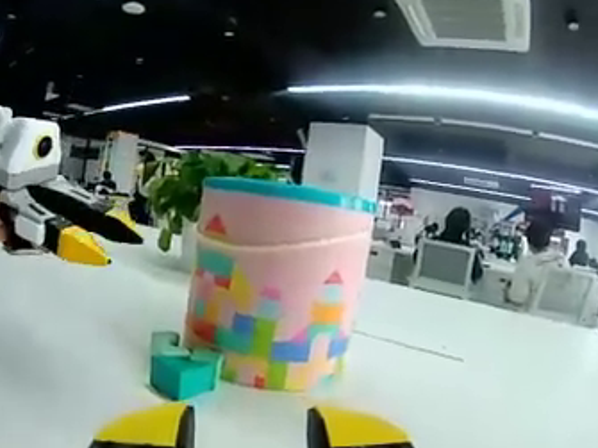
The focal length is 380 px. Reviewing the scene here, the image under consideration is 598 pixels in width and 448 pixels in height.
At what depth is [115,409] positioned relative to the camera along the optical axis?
0.249 metres

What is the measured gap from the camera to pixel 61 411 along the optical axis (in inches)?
8.68

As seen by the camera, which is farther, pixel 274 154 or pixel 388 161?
pixel 388 161

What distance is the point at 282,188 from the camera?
341 mm

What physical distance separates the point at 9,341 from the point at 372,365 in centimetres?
44.1

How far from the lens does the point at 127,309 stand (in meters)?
0.501

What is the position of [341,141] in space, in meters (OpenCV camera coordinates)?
(0.649, -1.200, 5.414)

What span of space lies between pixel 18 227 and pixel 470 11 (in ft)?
9.070

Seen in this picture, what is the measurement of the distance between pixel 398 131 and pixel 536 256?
12.991 feet

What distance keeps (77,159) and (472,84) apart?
18.104 feet

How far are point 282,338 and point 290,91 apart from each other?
15.497ft

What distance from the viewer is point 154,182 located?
2.658 feet

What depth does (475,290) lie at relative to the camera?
107.44 inches

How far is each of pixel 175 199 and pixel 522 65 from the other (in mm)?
3499

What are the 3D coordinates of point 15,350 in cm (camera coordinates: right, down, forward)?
(-28.4, 13.0, 28.4)

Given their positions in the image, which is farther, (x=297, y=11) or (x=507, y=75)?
(x=507, y=75)

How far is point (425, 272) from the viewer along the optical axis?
8.963ft

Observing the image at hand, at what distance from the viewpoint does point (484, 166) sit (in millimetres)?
5530

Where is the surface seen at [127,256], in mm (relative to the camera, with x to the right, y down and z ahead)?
(-454, 85, 923)

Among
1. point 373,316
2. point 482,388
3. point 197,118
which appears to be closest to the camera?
point 482,388

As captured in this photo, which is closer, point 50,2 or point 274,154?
point 50,2

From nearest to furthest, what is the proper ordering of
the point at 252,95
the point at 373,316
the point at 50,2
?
the point at 373,316 < the point at 50,2 < the point at 252,95

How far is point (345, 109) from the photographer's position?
5296 millimetres
